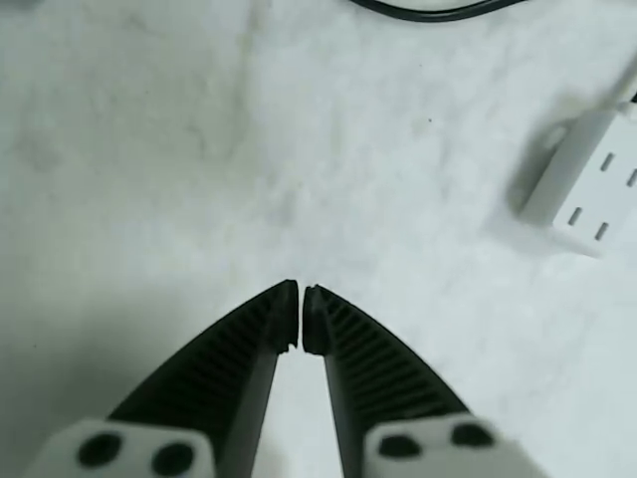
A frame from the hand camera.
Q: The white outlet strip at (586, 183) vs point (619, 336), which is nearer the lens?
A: the white outlet strip at (586, 183)
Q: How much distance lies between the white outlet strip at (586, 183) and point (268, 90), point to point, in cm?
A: ~12.2 cm
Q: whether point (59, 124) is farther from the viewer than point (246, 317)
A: yes
